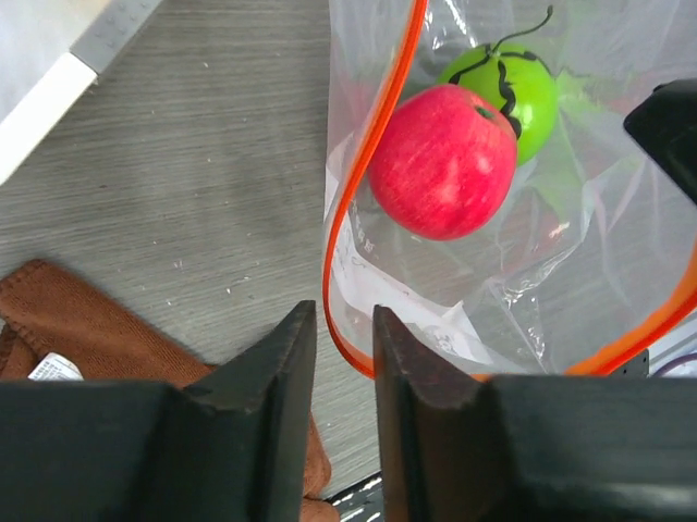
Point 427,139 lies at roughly 0.209 m from the camera.
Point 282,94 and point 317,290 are 0.128 m apart.
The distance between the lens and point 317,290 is 0.290 m.
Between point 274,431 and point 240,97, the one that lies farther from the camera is point 240,97.
